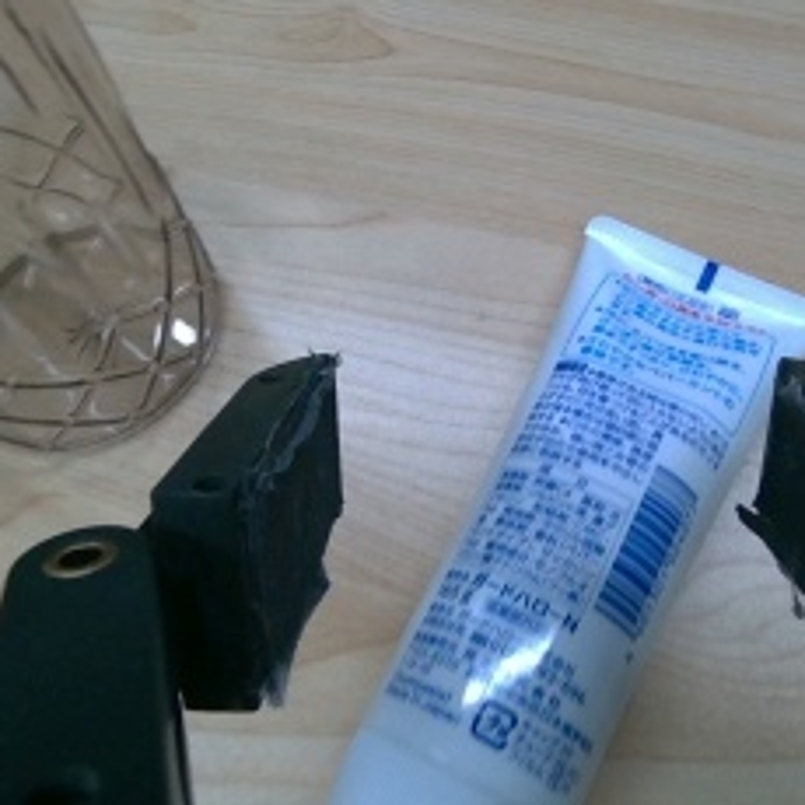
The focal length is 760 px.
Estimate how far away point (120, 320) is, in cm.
15.7
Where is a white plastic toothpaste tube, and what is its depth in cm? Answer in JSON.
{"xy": [491, 719], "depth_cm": 11.8}
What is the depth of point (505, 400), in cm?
18.4
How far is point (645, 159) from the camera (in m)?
0.213
